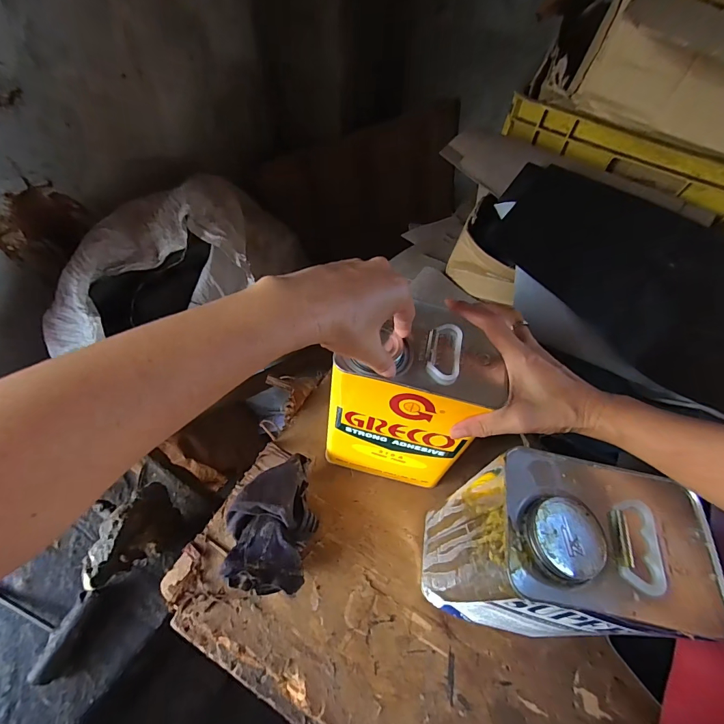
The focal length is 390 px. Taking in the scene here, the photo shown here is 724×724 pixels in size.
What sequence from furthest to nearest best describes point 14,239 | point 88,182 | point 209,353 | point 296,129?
point 296,129 > point 88,182 > point 14,239 > point 209,353

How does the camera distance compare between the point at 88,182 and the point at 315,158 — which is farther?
the point at 315,158

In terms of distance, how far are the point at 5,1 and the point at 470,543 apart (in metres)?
0.880

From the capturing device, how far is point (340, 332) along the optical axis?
239 millimetres

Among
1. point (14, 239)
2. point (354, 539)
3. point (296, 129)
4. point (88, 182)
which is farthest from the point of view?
point (296, 129)

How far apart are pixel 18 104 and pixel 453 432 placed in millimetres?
779

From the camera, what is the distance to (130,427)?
0.164 metres

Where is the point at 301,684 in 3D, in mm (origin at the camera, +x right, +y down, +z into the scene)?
(-61, 324, 387)

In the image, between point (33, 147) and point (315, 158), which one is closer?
point (33, 147)

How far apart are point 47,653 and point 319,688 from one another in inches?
12.01

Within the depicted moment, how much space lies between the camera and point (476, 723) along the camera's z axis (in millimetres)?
384

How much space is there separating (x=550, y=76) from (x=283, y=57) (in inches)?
23.64

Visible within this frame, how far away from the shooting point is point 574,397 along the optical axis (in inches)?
12.57

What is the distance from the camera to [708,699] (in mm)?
399

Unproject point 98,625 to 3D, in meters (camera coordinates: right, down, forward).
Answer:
(-0.309, 0.309, 0.453)

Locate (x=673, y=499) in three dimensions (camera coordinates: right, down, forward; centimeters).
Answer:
(25.3, 11.1, 31.2)

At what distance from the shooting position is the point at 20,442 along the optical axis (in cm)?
14.1

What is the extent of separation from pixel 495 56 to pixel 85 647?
4.310ft

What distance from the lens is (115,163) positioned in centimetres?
74.7

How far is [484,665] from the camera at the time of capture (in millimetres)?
410

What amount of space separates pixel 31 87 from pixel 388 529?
824mm

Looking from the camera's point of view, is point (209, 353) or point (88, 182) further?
point (88, 182)

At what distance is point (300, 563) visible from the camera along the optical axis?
403 millimetres
